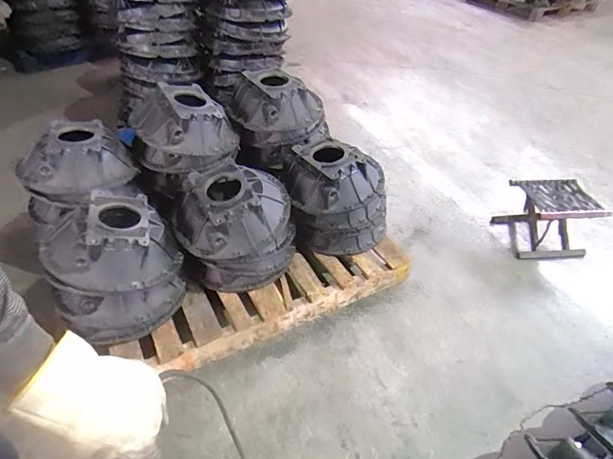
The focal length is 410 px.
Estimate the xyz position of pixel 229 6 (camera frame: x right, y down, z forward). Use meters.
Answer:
(-0.403, -1.165, 2.122)

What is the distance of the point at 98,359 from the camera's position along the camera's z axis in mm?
475

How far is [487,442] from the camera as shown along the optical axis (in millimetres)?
1124

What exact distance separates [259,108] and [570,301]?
1367mm

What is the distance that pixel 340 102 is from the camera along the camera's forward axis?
2.828 m

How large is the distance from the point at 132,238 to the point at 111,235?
0.054 metres

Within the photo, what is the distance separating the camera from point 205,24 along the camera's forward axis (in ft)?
7.209

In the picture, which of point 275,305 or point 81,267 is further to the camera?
point 275,305

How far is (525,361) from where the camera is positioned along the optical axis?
1.311 meters

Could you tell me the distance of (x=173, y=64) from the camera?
205.3 centimetres

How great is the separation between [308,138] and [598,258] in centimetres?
124.5

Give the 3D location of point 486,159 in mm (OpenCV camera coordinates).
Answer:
(960, -372, 2159)

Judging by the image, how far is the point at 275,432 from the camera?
3.721 feet

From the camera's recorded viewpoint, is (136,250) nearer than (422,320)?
Yes

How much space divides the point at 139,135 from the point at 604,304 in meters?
1.757

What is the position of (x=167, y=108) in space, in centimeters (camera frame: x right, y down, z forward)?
(-49.5, -43.1, 144.0)

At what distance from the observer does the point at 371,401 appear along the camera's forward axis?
47.44 inches

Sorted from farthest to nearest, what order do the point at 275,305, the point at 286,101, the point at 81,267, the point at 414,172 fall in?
1. the point at 414,172
2. the point at 286,101
3. the point at 275,305
4. the point at 81,267

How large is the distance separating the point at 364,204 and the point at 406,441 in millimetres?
733

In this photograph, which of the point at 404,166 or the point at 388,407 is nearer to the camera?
the point at 388,407

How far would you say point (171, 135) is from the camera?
4.579ft

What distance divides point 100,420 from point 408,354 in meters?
1.057

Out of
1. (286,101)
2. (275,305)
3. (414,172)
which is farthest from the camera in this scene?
(414,172)
